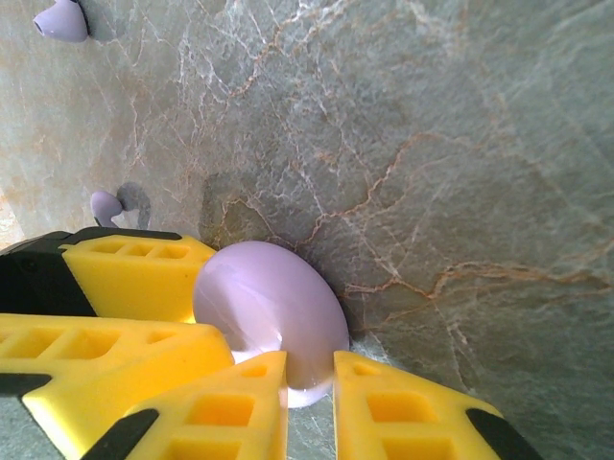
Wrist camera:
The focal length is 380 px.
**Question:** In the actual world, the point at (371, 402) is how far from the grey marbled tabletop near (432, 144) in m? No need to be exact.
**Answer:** The distance of the point at (371, 402) from the grey marbled tabletop near (432, 144) is about 0.05 meters.

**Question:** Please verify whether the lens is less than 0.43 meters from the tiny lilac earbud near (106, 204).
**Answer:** Yes

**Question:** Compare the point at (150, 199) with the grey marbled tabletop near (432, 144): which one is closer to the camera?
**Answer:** Measured from the camera, the closer of the point at (150, 199) and the grey marbled tabletop near (432, 144) is the grey marbled tabletop near (432, 144).

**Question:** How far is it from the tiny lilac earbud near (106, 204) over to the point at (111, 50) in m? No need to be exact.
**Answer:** The segment joining the tiny lilac earbud near (106, 204) and the point at (111, 50) has a length of 0.08 meters.

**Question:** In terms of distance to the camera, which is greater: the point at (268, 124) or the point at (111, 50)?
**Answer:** For the point at (268, 124) versus the point at (111, 50), the deeper object is the point at (111, 50).

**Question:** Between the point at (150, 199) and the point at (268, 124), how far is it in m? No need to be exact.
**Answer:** A string stretched from the point at (268, 124) to the point at (150, 199) would measure 0.09 meters.

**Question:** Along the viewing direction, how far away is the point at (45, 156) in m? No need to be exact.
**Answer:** The distance between the lens and the point at (45, 156) is 0.27 meters.

